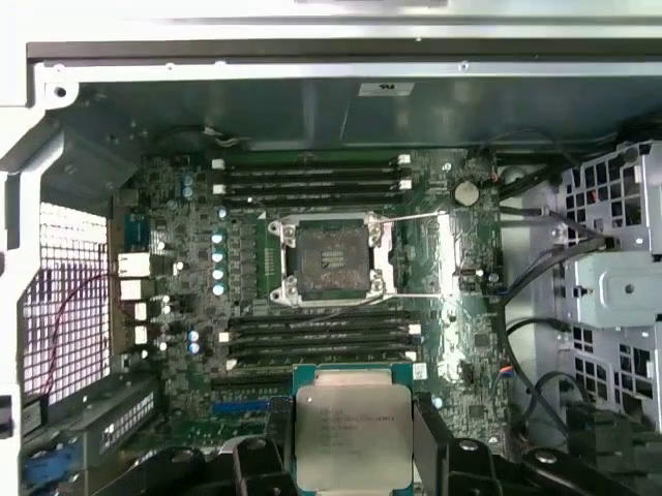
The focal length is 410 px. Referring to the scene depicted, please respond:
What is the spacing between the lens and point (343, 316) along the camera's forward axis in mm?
334

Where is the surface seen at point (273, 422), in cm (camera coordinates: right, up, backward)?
(-1.8, -5.4, -13.0)

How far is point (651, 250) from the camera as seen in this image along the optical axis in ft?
0.880

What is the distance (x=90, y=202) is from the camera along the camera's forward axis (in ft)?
0.879

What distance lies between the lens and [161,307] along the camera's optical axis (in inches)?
12.77

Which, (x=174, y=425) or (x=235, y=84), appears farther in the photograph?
(x=174, y=425)

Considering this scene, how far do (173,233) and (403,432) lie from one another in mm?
252

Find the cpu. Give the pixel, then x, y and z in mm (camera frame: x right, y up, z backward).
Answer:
[353, 434], at (9, -67, -150)

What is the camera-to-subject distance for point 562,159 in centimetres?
35.6

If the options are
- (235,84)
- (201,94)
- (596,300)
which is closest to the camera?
(235,84)

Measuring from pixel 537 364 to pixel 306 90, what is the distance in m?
0.301

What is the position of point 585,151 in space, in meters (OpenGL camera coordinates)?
(0.213, 0.084, -0.337)

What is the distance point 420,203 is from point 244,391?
21.0 cm

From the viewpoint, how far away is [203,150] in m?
0.326

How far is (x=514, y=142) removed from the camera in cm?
34.2

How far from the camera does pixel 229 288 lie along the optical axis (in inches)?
13.04

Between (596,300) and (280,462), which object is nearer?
(280,462)

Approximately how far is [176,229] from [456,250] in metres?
0.232
